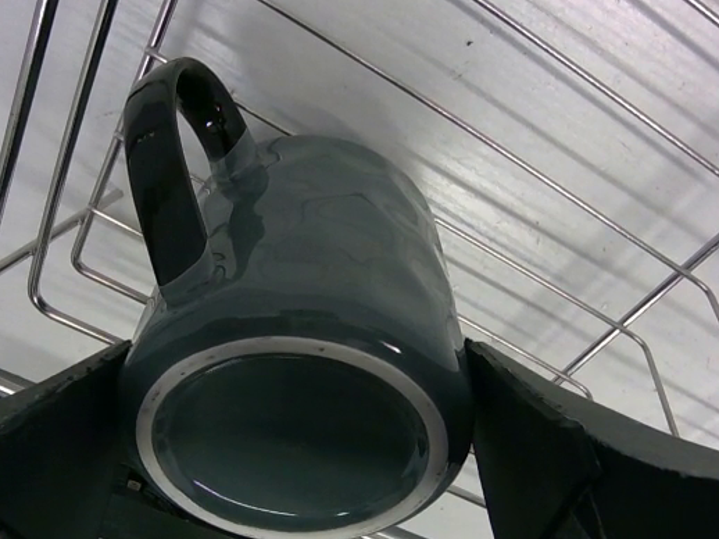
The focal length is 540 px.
Counting only the direction the gripper points, the rack at [480, 4] is ahead of the jaw tips by 10.2 cm.
The arm's lateral step to align the jaws with the rack at [480, 4] is 5.9 cm right.
From the fingertips, the distance to the dark mug at [299, 407] comes to 3.5 cm.
